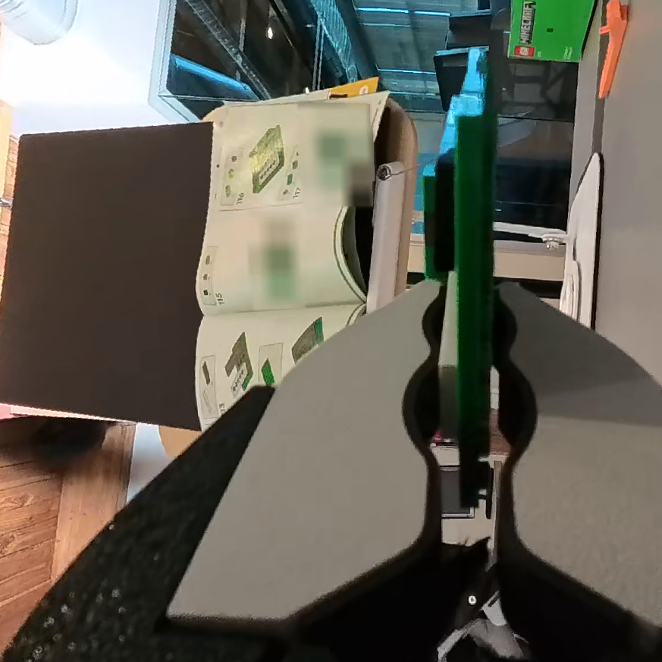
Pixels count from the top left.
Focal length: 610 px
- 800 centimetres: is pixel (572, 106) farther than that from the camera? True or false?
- false
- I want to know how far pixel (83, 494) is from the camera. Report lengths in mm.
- 4350 millimetres
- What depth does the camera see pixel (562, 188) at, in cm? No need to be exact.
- 381 centimetres
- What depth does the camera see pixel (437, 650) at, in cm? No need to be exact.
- 47 centimetres
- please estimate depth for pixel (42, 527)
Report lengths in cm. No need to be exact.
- 423 centimetres
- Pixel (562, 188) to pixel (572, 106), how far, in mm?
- 516 millimetres
